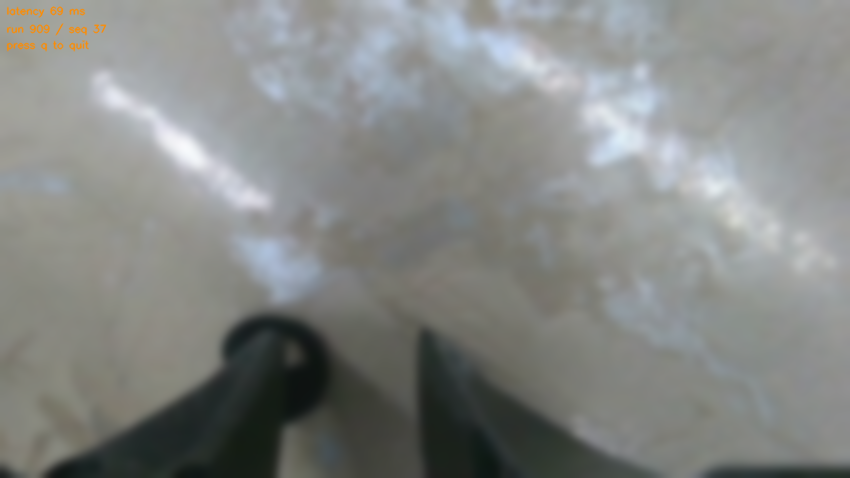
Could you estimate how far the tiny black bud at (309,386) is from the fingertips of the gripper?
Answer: approx. 1.9 cm
